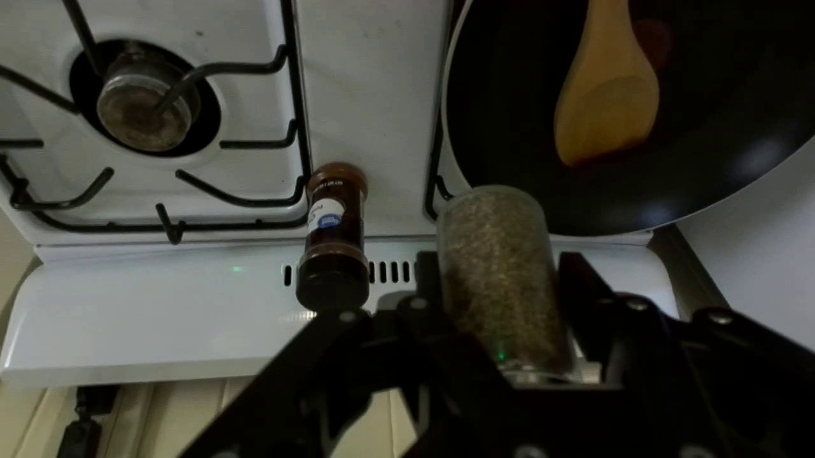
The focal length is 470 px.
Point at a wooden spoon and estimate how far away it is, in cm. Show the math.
Pixel: (608, 114)
Edge pixels: (564, 83), (658, 83)
Apparent span = 658 − 564 = 94 px
Actual span ≈ 6.2 cm
Depth = focal length × actual span ÷ apparent span = 470 × 6.2 ÷ 94 = 31.0 cm
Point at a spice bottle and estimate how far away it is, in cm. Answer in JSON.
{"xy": [500, 248], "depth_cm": 15.5}
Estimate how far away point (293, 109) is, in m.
0.352
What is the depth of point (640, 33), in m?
0.290
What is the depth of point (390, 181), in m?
0.407
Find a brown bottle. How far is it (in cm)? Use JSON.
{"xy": [335, 236], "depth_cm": 33.1}
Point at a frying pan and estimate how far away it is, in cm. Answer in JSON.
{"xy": [713, 145], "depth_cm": 33.2}
